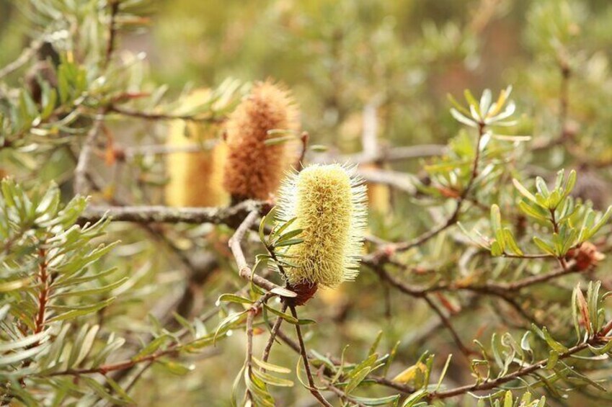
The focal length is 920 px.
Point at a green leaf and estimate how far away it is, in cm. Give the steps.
Location: (375, 400)
Edges: (352, 399), (398, 399)
Size in the image = 398 - 352 = 46 px
Physical size ≈ 3.0 cm
Distance = focal length · physical size / size in the image = 920 · 3.0 / 46 = 60.0 cm
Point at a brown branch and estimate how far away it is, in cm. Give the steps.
Location: (171, 213)
Edges: (79, 217), (258, 213)
Size in the image = √((258 - 79)² + (217 - 213)²) = 179 px
Physical size ≈ 13.8 cm
Distance = focal length · physical size / size in the image = 920 · 13.8 / 179 = 70.9 cm
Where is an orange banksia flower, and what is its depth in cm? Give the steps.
Location: (251, 145)
Edges: (245, 198), (272, 84)
Size in the image = √((272 - 245)² + (198 - 84)²) = 117 px
Physical size ≈ 9.3 cm
Distance = focal length · physical size / size in the image = 920 · 9.3 / 117 = 73.1 cm
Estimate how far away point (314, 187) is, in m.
0.579
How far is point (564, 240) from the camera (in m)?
0.631
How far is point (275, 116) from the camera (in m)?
0.727
